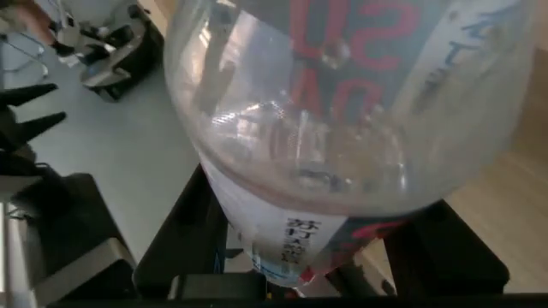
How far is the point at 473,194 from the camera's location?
41.2 cm

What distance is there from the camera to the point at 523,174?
40.9 cm

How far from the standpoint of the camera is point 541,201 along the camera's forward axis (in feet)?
1.262

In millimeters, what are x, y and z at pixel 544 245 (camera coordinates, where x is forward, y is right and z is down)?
(358, 351, 121)

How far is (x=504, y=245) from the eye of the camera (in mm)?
369

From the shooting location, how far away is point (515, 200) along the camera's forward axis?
1.291ft

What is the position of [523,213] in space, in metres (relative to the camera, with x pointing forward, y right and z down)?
(0.383, 0.348, 0.086)

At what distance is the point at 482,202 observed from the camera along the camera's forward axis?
40.3cm

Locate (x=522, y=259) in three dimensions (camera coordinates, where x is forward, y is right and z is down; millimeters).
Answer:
(356, 322, 140)

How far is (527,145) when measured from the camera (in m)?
0.430

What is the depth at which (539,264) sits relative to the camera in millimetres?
349

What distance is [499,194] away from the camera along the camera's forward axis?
40.3 cm
